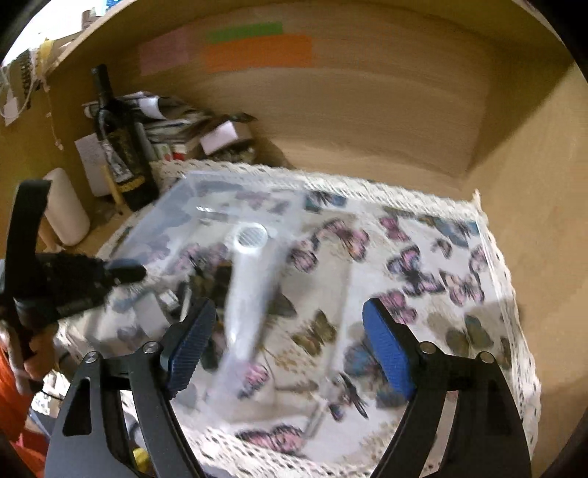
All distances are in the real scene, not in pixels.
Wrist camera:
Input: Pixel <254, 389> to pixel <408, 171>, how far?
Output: Around 429 mm
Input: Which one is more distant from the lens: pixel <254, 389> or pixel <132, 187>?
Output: Pixel <132, 187>
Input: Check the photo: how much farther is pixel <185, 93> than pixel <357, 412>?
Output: Around 214 mm
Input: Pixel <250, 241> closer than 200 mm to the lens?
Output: Nope
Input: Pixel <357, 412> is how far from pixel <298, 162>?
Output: Around 421 mm
